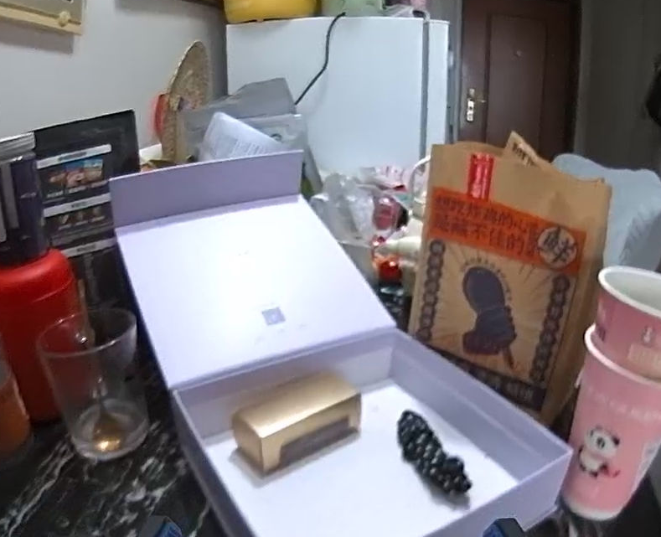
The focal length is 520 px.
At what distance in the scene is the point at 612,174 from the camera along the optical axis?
0.84 metres

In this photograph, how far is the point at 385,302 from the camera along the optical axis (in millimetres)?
695

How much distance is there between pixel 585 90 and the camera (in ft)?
11.26

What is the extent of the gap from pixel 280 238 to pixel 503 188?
0.814 feet

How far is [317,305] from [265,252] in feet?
0.28

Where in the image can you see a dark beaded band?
(433,455)

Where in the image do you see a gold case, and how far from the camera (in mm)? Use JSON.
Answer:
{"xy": [297, 423], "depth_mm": 384}

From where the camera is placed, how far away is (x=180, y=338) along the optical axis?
430 millimetres

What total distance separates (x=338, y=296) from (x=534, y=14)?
12.667ft

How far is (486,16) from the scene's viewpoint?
137.99 inches

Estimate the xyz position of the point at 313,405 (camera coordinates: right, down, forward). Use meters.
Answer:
(-0.013, 0.108, 0.399)

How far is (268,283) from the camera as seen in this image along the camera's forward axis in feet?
1.64

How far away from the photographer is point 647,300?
32.5 centimetres

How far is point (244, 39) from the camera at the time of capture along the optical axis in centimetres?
113.6

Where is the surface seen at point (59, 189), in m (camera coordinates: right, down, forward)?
(-0.288, -0.098, 0.501)

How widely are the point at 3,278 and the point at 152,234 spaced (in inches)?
6.57

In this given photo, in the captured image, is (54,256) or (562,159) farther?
(562,159)

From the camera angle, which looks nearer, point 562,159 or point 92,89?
point 92,89

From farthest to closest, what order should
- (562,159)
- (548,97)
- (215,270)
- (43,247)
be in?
(548,97) → (562,159) → (215,270) → (43,247)
